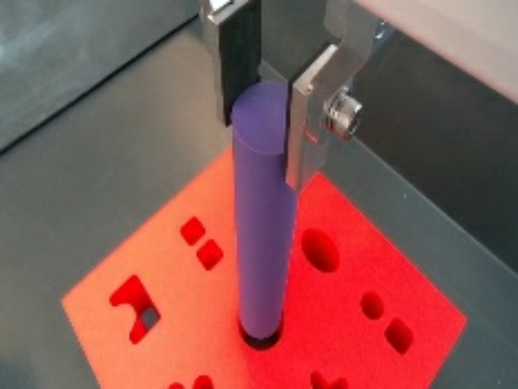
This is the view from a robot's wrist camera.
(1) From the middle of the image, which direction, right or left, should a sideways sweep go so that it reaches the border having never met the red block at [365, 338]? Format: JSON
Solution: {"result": "left"}
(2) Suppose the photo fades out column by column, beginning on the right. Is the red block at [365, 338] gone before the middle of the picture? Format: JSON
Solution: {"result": "yes"}
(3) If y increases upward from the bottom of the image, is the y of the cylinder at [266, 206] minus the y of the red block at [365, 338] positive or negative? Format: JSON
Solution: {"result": "positive"}
